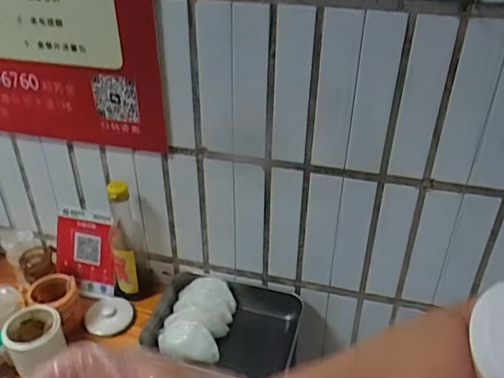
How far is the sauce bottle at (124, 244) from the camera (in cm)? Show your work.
Opposite edges: (120, 180), (129, 295)
Physical size ≈ 21.3 cm
Apparent size = √((129 - 120)² + (295 - 180)²) = 115 px
Focal length ≈ 490 px
Distance = focal length × physical size / apparent size = 490 × 21.3 / 115 = 90.8 cm
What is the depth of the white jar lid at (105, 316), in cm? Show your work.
Opposite edges: (83, 316), (133, 316)
Physical size ≈ 9.2 cm
Apparent size = 133 - 83 = 50 px
Distance = focal length × physical size / apparent size = 490 × 9.2 / 50 = 90.2 cm
